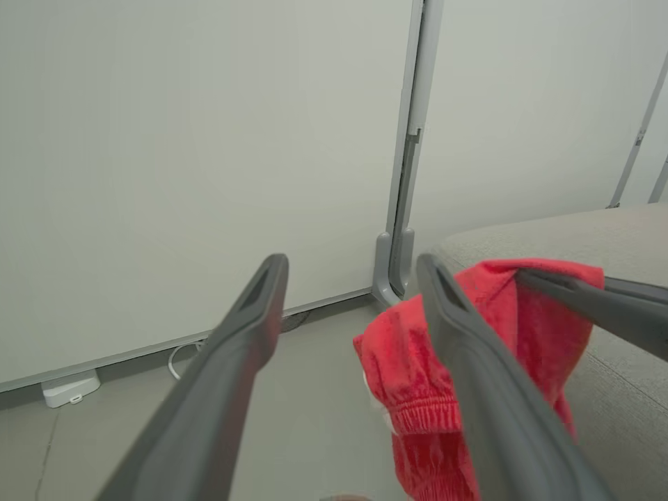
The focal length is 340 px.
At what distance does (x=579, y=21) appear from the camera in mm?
803

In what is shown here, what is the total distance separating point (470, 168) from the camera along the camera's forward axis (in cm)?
89.0

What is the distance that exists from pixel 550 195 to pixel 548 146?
193 mm

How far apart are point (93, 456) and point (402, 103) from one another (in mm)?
885

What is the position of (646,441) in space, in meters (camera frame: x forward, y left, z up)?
(0.292, -0.301, -0.186)

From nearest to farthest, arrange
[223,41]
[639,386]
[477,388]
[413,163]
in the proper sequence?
[477,388], [639,386], [223,41], [413,163]

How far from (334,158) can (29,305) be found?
60.3 cm

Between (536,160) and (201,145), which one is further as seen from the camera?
(536,160)

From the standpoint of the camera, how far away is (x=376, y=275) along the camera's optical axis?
0.920 meters

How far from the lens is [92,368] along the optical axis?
0.694 metres

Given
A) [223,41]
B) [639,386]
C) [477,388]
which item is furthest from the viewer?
[223,41]

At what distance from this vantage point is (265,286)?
0.089 metres

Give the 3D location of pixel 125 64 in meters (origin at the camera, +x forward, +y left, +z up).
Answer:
(0.509, 0.309, 0.277)

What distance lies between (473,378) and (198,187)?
64.3cm

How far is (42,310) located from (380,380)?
2.264ft

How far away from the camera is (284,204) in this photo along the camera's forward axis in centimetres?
71.5

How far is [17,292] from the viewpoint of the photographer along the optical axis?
582 millimetres

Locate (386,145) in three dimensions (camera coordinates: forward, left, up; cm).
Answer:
(75.4, -12.1, 24.0)

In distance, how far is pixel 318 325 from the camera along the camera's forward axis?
0.906 metres

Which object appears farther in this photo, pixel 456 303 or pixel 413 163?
pixel 413 163

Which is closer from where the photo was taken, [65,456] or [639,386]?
[639,386]

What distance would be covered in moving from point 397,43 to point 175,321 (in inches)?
28.76

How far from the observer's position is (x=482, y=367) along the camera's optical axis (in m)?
0.063
